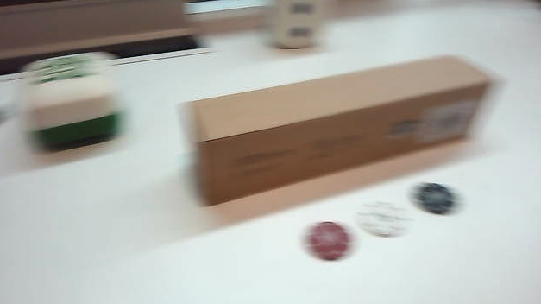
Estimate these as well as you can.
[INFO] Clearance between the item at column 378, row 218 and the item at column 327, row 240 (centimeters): 2
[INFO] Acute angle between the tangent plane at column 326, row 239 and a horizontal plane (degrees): 1
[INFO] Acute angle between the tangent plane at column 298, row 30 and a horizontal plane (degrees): 89
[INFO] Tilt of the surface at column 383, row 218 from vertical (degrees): 90
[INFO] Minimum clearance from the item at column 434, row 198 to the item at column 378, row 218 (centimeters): 2
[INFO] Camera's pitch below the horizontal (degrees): 38
